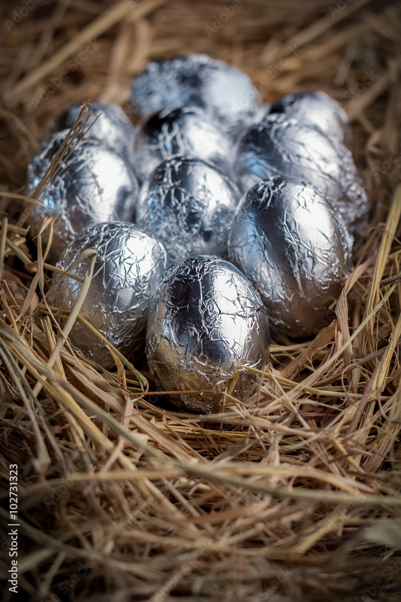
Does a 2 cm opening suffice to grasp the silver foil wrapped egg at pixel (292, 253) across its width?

no

